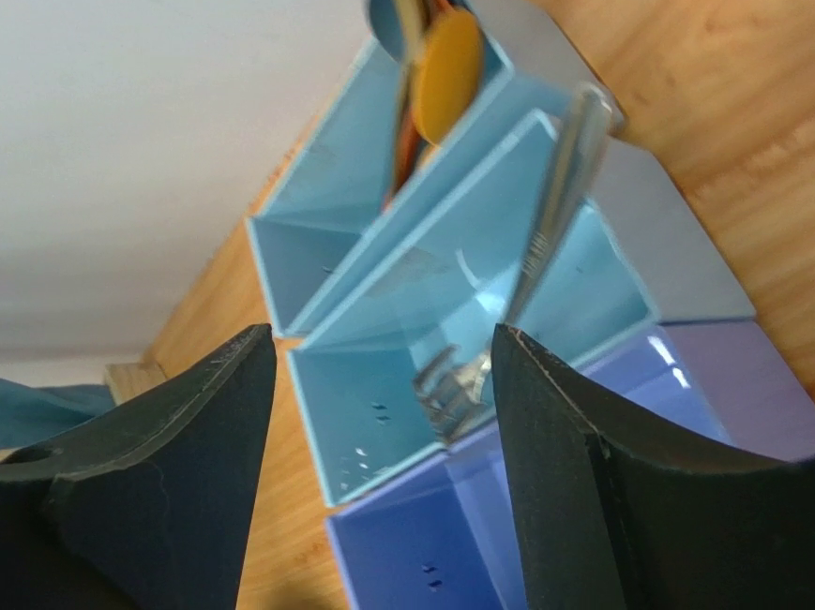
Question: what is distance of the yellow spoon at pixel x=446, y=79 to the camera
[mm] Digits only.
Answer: 197

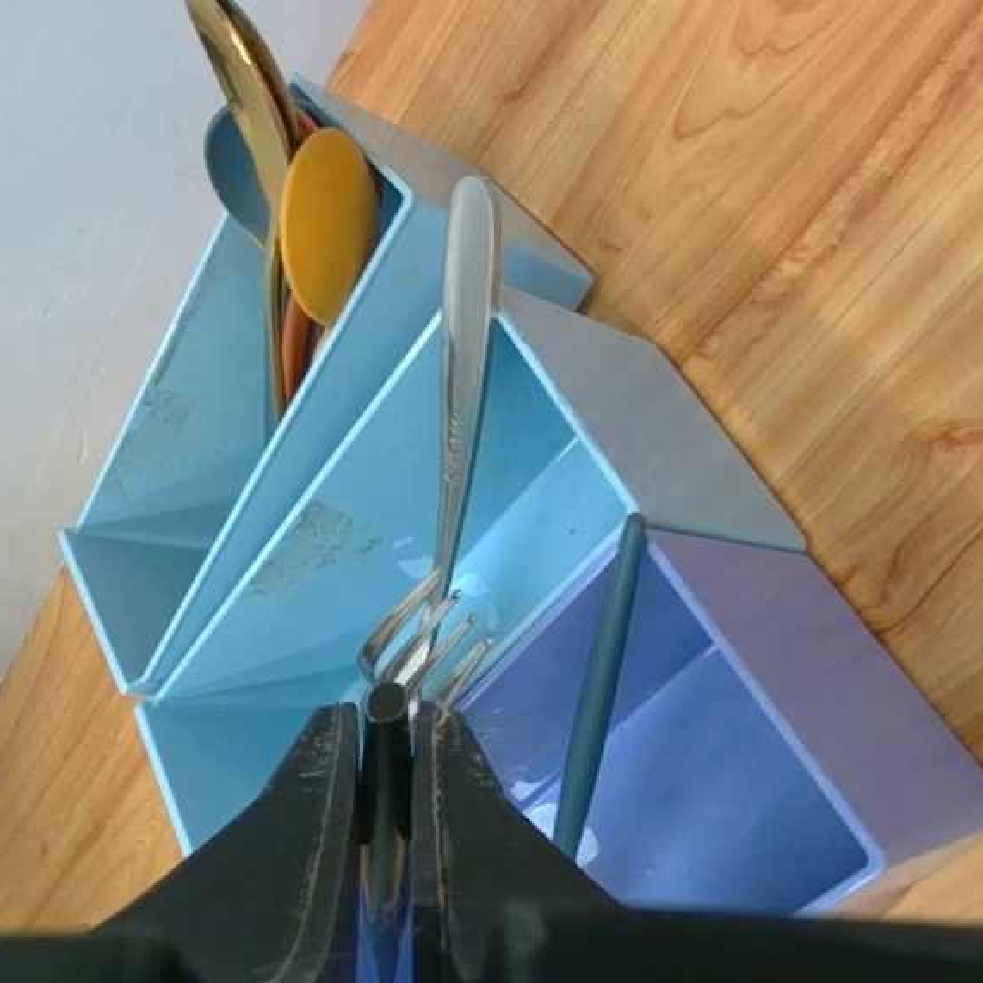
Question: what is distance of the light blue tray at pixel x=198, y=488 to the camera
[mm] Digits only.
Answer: 384

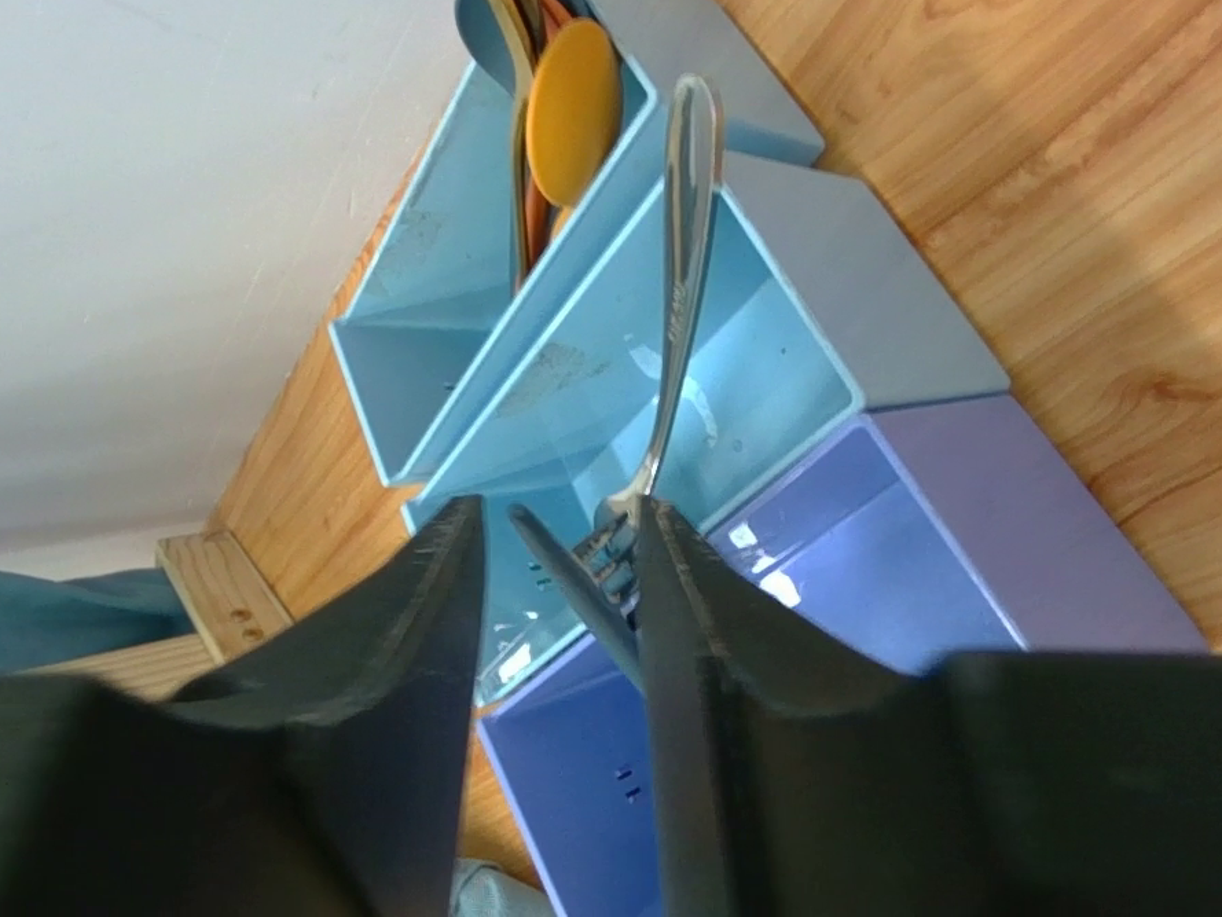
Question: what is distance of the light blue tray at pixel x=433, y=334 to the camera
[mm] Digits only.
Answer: 361

